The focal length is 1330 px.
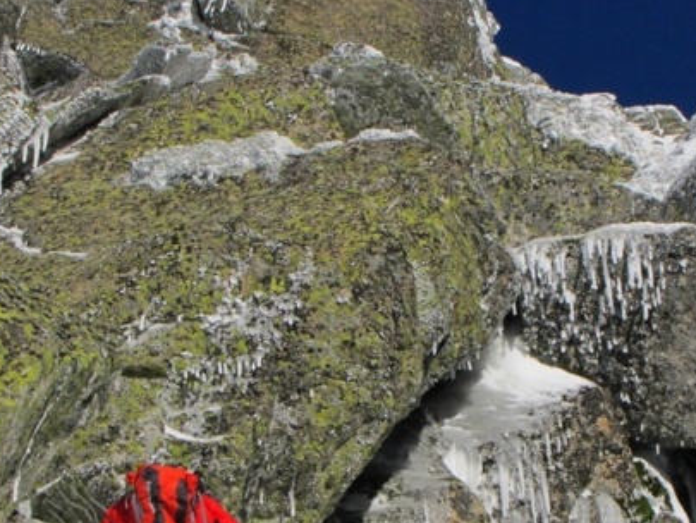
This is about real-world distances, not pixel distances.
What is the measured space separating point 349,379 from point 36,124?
7.29m

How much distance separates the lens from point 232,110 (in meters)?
19.8

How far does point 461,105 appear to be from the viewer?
22.1m

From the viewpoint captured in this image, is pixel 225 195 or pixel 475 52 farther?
pixel 475 52

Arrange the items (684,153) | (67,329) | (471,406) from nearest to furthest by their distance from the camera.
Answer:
(67,329)
(471,406)
(684,153)

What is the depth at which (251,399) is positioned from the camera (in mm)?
14126

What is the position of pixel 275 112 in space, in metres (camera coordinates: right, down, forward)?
(-1.05, -2.18, 19.85)

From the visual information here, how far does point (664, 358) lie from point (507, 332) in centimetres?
224

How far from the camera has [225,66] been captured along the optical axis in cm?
2370

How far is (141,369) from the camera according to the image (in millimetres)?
14167

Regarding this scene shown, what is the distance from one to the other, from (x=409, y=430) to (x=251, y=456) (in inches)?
142

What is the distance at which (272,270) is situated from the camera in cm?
1510

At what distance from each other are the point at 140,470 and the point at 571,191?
1128cm

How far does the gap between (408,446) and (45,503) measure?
501 cm

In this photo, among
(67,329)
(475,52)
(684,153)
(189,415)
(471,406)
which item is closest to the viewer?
(67,329)

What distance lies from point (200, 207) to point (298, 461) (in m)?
4.94

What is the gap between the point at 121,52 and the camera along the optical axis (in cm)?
2643

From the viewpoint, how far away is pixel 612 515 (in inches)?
679

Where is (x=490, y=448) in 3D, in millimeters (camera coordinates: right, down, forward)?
(1819, 2378, 16809)

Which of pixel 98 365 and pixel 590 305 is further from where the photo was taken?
pixel 590 305

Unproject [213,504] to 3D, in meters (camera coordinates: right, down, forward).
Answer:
(-1.28, 2.32, 12.63)

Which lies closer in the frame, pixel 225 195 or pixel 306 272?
pixel 306 272

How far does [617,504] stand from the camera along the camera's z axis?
17.4 metres
